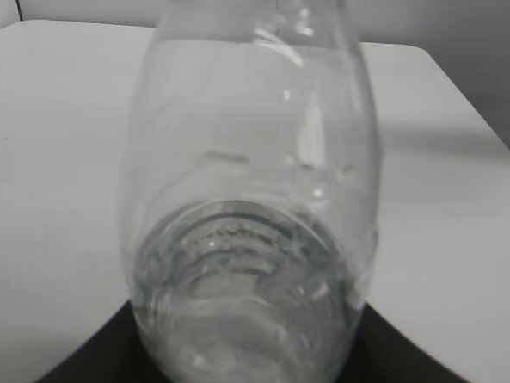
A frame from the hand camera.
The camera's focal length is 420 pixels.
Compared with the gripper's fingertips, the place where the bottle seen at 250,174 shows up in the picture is higher.
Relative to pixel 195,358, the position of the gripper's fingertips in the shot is higher.
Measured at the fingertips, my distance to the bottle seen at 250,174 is 17.1 centimetres.
